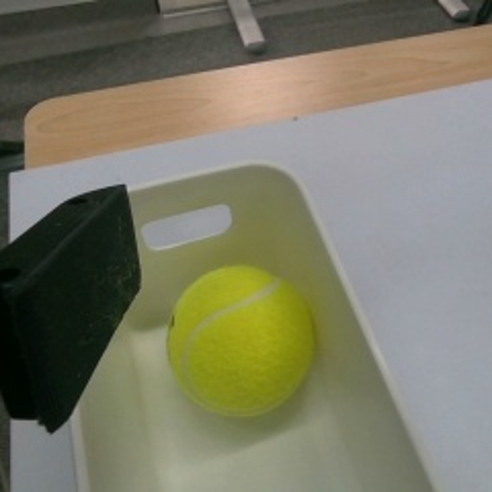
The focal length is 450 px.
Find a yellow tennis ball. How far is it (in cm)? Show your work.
Location: (242, 339)
Edges: (242, 265), (242, 415)
Apparent size = 415 - 265 = 150 px
True size: about 6.7 cm
Distance = focal length * true size / apparent size = 450 * 6.7 / 150 = 20.1 cm
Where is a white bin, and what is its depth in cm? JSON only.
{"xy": [318, 236], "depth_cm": 17.1}
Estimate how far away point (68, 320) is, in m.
0.071
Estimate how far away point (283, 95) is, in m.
0.385
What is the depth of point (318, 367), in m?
0.224
